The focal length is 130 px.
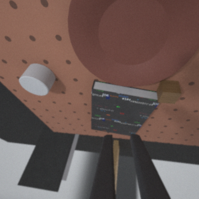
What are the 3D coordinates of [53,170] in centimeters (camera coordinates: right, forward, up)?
(-64.2, 186.0, -100.6)

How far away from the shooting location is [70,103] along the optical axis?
33.3 centimetres

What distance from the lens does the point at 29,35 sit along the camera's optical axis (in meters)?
0.197

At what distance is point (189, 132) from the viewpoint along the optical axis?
0.347 meters

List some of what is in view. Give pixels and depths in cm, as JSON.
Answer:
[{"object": "block", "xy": [168, 92], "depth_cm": 19.8}, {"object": "cylinder", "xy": [37, 79], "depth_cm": 22.2}, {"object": "plate", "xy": [136, 37], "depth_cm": 16.3}, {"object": "book", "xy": [120, 108], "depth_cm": 26.9}]

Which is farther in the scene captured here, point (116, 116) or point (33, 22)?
point (116, 116)

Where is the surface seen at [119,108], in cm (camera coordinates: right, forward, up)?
(4.5, 27.1, -2.0)

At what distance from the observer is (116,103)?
257mm

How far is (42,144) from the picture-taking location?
212.4cm

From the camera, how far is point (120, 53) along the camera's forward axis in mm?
187

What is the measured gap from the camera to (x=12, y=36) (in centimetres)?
20.5

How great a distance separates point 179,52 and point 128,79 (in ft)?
0.268

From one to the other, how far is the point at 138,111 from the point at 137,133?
0.167 m

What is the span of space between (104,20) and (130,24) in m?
0.031

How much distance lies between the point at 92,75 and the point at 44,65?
88 millimetres

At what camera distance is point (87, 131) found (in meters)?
0.472
